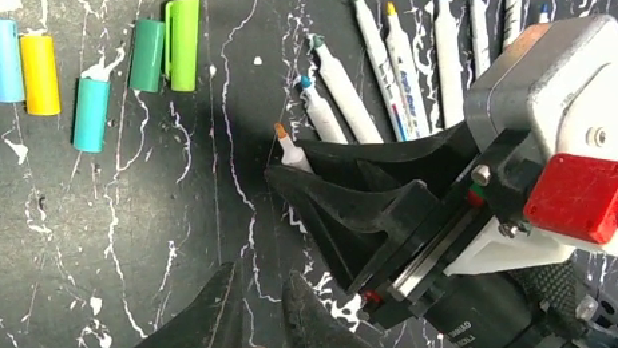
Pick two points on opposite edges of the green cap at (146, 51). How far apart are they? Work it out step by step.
Real size ≈ 2.9 cm
Edge pixels: (143, 89), (150, 20)
Apparent size = √((150 − 143)² + (89 − 20)²) = 69 px
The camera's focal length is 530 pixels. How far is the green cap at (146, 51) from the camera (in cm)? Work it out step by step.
Depth = focal length × real size / apparent size = 530 × 2.9 / 69 = 22.3 cm
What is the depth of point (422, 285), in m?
0.186
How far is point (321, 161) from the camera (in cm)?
26.6
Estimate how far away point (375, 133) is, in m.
0.321
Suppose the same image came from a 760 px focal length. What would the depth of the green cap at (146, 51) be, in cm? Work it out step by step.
Depth = focal length × real size / apparent size = 760 × 2.9 / 69 = 31.9 cm
